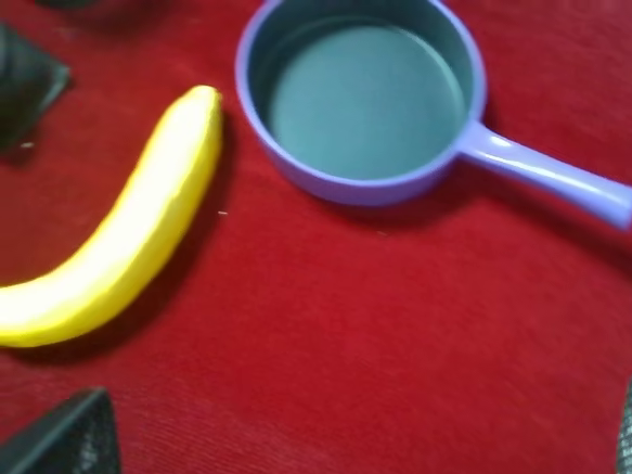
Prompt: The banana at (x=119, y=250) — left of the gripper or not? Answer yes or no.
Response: Yes.

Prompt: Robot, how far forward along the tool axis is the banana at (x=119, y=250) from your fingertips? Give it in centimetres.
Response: 23 cm.

